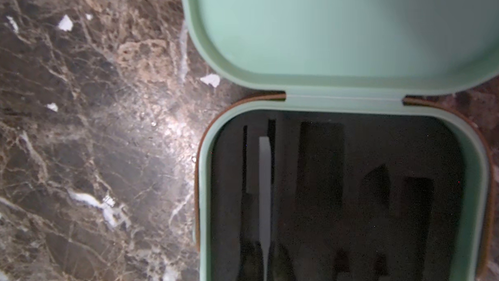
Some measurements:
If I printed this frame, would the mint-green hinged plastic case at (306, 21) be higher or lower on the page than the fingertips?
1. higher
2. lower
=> 1.
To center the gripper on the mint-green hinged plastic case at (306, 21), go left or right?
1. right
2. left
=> 1.
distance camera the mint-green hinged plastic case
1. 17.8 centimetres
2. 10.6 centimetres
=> 2.
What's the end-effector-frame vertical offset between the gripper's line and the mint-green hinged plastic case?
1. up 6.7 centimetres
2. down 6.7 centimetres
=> 1.
